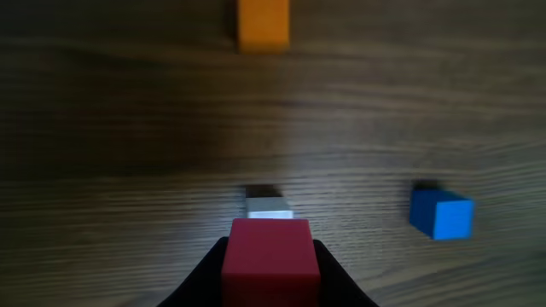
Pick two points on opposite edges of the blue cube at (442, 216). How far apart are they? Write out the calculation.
True span ≈ 3.3 cm
Opposite edges: (442, 190), (442, 240)
Span in pixels = 240 − 190 = 50 px
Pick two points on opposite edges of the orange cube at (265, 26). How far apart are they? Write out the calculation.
True span ≈ 2.6 cm
Opposite edges: (239, 26), (288, 26)
Span in pixels = 288 − 239 = 49 px
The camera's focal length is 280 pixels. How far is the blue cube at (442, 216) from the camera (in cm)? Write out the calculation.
Depth = focal length × true span ÷ span in pixels = 280 × 3.3 ÷ 50 = 18.5 cm
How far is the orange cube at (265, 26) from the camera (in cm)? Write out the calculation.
Depth = focal length × true span ÷ span in pixels = 280 × 2.6 ÷ 49 = 14.9 cm
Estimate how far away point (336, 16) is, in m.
0.177
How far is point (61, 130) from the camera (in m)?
0.165
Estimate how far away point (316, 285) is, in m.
0.073
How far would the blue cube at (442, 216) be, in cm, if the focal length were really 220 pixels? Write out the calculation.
Depth = focal length × true span ÷ span in pixels = 220 × 3.3 ÷ 50 = 14.5 cm
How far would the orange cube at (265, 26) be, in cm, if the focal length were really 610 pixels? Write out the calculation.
Depth = focal length × true span ÷ span in pixels = 610 × 2.6 ÷ 49 = 32.4 cm
